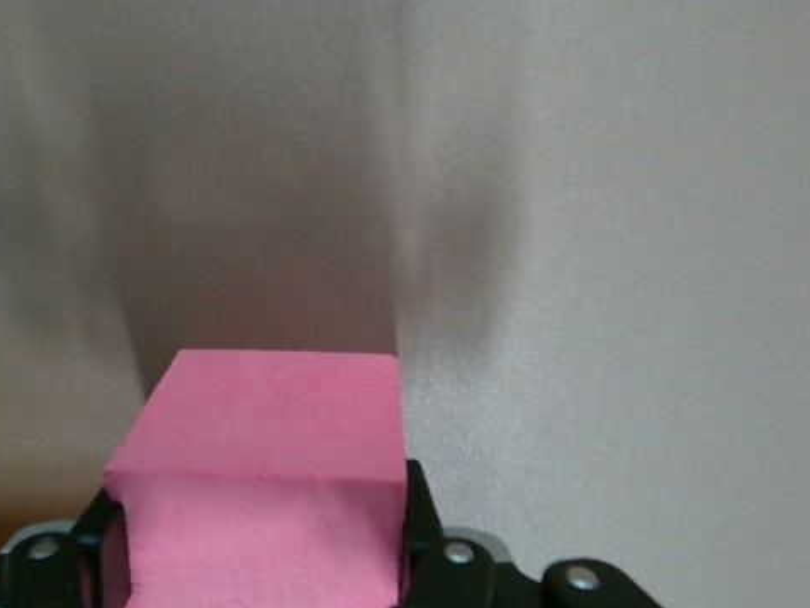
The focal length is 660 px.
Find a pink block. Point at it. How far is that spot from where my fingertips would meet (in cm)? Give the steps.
Where the fingertips would meet: pixel (271, 512), depth ≈ 16.4 cm
Pink block: pixel (257, 476), depth ≈ 12.5 cm
Ahead = object depth − fingertip depth = 12.5 − 16.4 = -3.9 cm
Right of the fingertips ≈ 0.0 cm
Down from the fingertips ≈ -2.2 cm
Distance = √(ahead² + right² + down²) = √((-3.9)² + 0.0² + (-2.2)²) = 4.5 cm
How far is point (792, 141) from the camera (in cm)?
15.4
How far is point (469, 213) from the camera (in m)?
0.164
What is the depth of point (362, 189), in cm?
16.5
